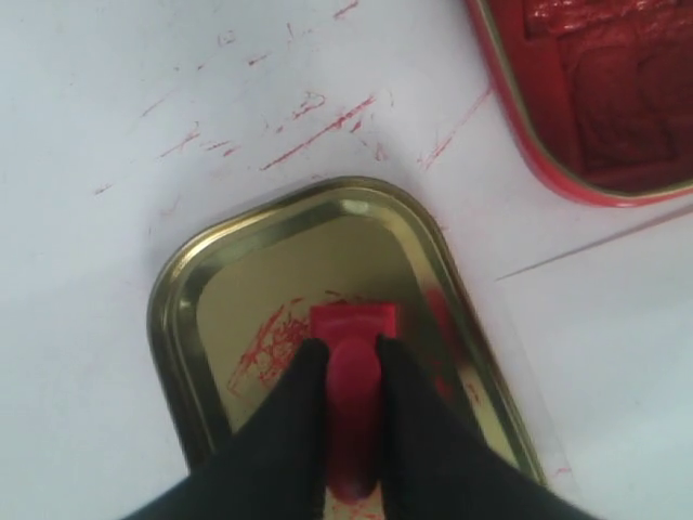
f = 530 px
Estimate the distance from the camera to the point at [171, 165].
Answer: 167mm
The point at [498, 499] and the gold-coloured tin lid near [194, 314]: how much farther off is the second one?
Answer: 93mm
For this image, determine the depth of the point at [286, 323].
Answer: 154mm
